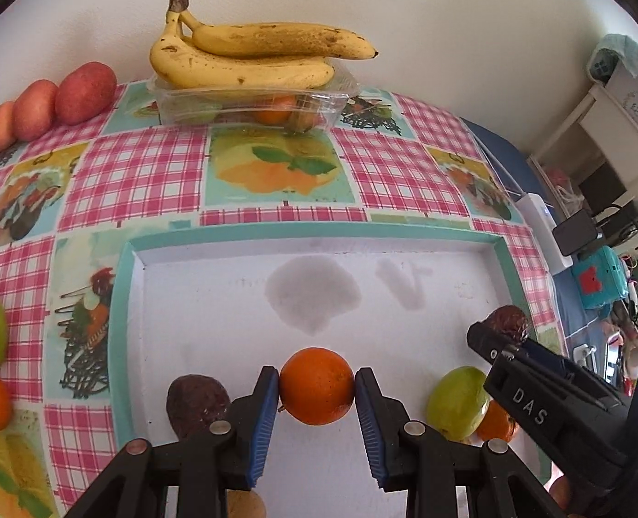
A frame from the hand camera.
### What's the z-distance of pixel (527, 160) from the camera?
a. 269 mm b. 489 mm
b

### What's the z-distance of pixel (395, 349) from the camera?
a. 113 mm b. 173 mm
b

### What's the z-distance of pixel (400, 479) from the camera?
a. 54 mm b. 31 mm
a

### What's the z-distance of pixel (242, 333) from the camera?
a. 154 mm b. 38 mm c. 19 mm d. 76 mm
a

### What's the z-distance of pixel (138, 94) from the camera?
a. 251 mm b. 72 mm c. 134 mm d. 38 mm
a

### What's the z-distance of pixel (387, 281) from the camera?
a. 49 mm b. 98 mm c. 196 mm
c

